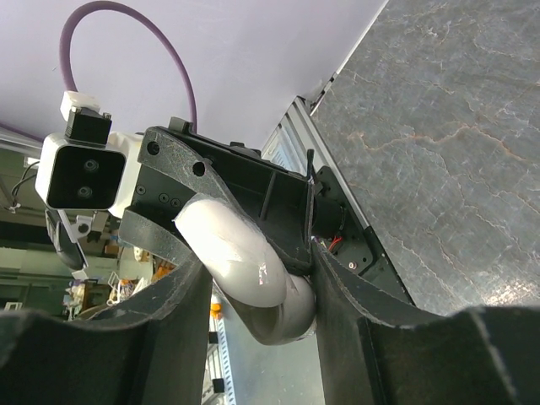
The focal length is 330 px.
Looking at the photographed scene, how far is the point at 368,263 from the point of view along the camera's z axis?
0.447m

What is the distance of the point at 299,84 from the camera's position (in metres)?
0.688

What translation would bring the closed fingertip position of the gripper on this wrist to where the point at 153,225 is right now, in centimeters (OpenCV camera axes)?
(-6.5, -0.8, 4.2)

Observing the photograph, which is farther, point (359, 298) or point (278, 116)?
point (278, 116)

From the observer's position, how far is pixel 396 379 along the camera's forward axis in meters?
0.055

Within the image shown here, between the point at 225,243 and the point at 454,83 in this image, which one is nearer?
the point at 225,243

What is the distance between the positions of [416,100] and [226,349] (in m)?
0.634

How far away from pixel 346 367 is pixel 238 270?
45 mm

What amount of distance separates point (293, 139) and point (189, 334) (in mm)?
623

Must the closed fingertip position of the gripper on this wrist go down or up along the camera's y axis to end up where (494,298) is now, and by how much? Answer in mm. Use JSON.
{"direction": "down", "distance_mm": 72}

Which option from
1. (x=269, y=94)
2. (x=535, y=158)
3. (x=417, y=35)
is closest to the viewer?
(x=535, y=158)

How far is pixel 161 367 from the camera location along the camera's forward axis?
64mm

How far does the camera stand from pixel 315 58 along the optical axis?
2.132 ft

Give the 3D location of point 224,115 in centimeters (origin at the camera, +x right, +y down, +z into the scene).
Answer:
(-9.5, -18.8, 70.5)

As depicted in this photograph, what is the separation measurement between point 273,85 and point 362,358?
67.0cm

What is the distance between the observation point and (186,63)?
0.604 meters

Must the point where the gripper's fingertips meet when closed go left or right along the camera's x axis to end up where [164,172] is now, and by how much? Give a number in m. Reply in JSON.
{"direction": "left", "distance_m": 0.056}

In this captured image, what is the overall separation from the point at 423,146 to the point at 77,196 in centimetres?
38.9

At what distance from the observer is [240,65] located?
62.9 cm

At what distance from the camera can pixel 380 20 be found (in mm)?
529

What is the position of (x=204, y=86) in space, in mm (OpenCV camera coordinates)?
(-125, -229, 645)

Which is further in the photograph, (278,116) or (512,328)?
(278,116)

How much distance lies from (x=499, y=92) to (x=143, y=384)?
0.426 m

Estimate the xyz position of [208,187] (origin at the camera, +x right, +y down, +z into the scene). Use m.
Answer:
(-0.030, -0.008, 0.168)

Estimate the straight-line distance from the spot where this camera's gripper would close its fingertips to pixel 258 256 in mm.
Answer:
41

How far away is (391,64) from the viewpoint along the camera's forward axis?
1.616 ft

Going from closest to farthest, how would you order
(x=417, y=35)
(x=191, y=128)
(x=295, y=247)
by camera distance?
1. (x=295, y=247)
2. (x=191, y=128)
3. (x=417, y=35)
